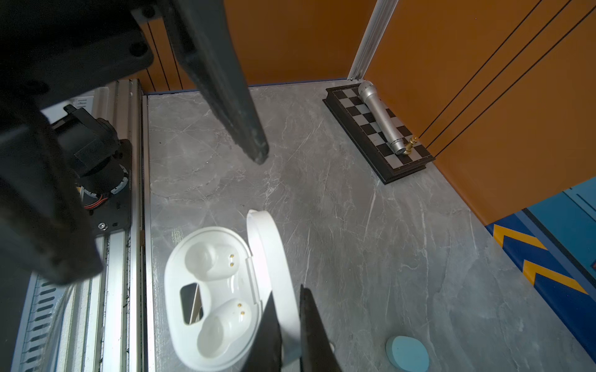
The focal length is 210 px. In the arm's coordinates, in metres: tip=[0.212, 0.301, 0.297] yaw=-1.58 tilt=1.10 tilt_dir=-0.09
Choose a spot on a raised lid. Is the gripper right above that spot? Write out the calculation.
Raised lid: pixel (267, 245)
Going straight down, the gripper lands at: (292, 300)
Offset right in the image ≈ -0.014 m
Offset up in the image ≈ 0.015 m
Image right, in the arm's axes = (cos(yaw), sin(yaw)) = (cos(-1.58), sin(-1.58)) = (-0.009, -1.000)
Image up, in the arm's axes = (-sin(yaw), cos(yaw)) = (1.000, -0.009)
Move = offset right × image right + offset up × image up = -0.014 × (-0.009, -1.000) + 0.015 × (1.000, -0.009) = (0.015, 0.014) m
New position = tip + move = (0.212, 0.301) + (0.015, 0.014) = (0.227, 0.315) m
Distance to move = √(0.015² + 0.014²) = 0.021 m
Lined up (within 0.02 m)? 0.021 ≥ 0.02, so no
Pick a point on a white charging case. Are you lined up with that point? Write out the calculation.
White charging case: pixel (210, 299)
Going straight down, the gripper lands at: (292, 300)
Offset right in the image ≈ -0.038 m
Offset up in the image ≈ 0.000 m
Image right, in the arm's axes = (cos(yaw), sin(yaw)) = (cos(-1.58), sin(-1.58)) = (-0.009, -1.000)
Image up, in the arm's axes = (-sin(yaw), cos(yaw)) = (1.000, -0.009)
Move = offset right × image right + offset up × image up = -0.038 × (-0.009, -1.000) + 0.000 × (1.000, -0.009) = (0.000, 0.038) m
New position = tip + move = (0.212, 0.301) + (0.000, 0.038) = (0.212, 0.339) m
Distance to move = √(0.000² + 0.038²) = 0.038 m
Lined up (within 0.02 m)? 0.038 ≥ 0.02, so no
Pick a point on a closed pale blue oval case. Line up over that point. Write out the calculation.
Closed pale blue oval case: pixel (407, 352)
Going straight down, the gripper lands at: (292, 300)
Offset right in the image ≈ 0.223 m
Offset up in the image ≈ -0.022 m
Image right, in the arm's axes = (cos(yaw), sin(yaw)) = (cos(-1.58), sin(-1.58)) = (-0.009, -1.000)
Image up, in the arm's axes = (-sin(yaw), cos(yaw)) = (1.000, -0.009)
Move = offset right × image right + offset up × image up = 0.223 × (-0.009, -1.000) + (-0.022) × (1.000, -0.009) = (-0.024, -0.223) m
New position = tip + move = (0.212, 0.301) + (-0.024, -0.223) = (0.188, 0.078) m
Distance to move = √((-0.024)² + (-0.223)²) = 0.224 m
Lined up to begin with (within 0.02 m)? 0.224 ≥ 0.02, so no
